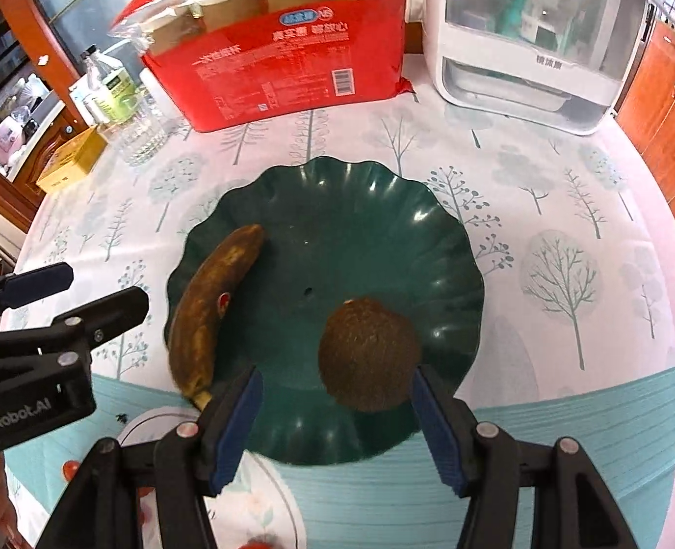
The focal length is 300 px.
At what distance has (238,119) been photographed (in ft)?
1.086

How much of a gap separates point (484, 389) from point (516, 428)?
0.136 feet

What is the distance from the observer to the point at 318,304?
21.9 cm

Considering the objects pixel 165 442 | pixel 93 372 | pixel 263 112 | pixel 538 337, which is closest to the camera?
pixel 165 442

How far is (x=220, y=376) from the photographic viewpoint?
7.78 inches

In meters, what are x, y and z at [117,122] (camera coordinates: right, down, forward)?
(-0.394, -0.282, 0.382)

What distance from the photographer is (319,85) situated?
29.6cm

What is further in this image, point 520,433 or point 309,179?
point 309,179

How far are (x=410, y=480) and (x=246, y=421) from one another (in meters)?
0.145

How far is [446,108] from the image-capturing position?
12.16 inches

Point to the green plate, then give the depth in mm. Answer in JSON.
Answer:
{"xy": [433, 229], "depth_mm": 217}

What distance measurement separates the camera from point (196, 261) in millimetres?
231

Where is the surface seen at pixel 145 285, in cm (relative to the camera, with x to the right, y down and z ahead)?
(-19.2, 0.9, 25.7)

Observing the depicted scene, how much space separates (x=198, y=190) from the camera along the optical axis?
11.78 inches

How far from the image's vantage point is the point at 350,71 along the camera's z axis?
11.00 inches

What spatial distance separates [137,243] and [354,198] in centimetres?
24.3

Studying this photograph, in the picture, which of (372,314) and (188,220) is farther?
(188,220)

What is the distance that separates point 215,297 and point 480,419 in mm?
208
